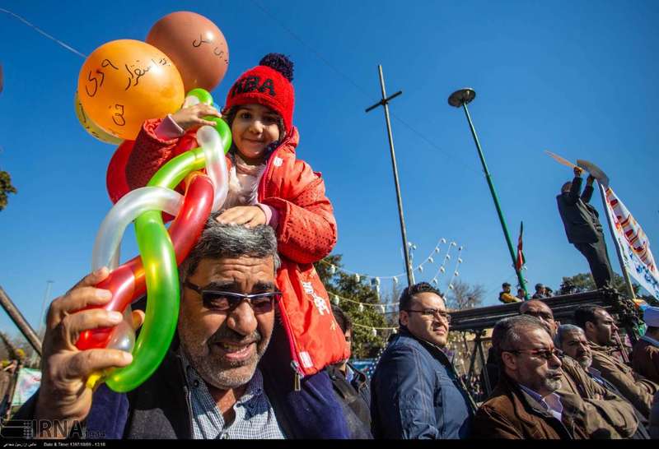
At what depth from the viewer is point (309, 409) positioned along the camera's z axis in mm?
1632

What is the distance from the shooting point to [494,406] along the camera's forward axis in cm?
247

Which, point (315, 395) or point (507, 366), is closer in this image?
point (315, 395)

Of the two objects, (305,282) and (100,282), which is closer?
(100,282)

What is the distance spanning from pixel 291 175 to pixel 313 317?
809 mm

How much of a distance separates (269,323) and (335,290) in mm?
17168

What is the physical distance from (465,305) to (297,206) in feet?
108

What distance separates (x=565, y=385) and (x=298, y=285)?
2.78m

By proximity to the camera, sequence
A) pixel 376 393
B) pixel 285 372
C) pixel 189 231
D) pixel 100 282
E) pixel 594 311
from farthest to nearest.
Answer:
1. pixel 594 311
2. pixel 376 393
3. pixel 285 372
4. pixel 189 231
5. pixel 100 282

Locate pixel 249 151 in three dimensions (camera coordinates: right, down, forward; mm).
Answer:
(-485, -441, 2139)

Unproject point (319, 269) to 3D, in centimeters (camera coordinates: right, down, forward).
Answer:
(-51, 224, 1764)

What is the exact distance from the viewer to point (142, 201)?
4.58ft

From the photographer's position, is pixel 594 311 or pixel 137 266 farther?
pixel 594 311

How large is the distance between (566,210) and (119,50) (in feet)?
26.8

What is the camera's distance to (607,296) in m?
5.73

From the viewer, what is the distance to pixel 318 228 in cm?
189

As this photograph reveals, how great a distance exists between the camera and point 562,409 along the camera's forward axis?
2.70m

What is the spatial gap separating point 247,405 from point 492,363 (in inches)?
166

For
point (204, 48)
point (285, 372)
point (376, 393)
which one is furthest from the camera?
point (376, 393)

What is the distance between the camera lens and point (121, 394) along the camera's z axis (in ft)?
4.46

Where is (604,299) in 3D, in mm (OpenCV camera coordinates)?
(4473, 1227, 5762)

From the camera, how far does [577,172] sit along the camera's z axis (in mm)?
6965

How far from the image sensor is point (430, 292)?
3639 millimetres
